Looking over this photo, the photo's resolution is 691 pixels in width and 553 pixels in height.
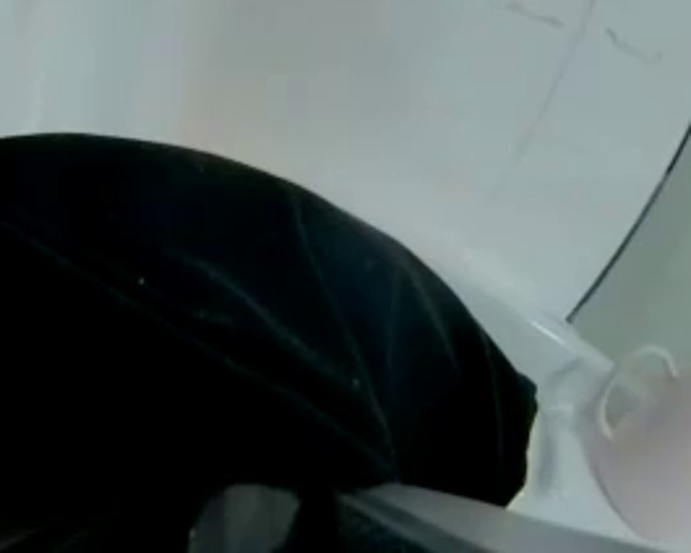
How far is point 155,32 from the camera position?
1.422 feet

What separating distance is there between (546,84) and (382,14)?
0.145 m

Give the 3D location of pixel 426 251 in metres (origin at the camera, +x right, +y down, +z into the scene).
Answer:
(0.065, -0.020, 0.326)

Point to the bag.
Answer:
[123,298]

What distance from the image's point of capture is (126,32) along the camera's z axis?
1.490 ft

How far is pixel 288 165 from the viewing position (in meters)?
0.385

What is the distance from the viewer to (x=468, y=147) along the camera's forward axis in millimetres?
308

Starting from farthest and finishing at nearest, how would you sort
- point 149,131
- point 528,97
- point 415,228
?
point 149,131, point 415,228, point 528,97

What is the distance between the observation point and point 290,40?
35.5 centimetres

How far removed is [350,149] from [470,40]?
0.439 feet

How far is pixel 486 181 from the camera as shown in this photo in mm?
309

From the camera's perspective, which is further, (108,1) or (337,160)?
(108,1)

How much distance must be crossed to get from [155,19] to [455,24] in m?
0.388

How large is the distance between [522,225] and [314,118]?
0.671ft

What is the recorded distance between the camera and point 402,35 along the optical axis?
0.309 meters

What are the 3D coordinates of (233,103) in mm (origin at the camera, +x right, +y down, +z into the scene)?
(-116, -194, 402)

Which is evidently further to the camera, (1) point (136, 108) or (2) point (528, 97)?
(1) point (136, 108)

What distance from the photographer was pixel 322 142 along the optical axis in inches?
14.30
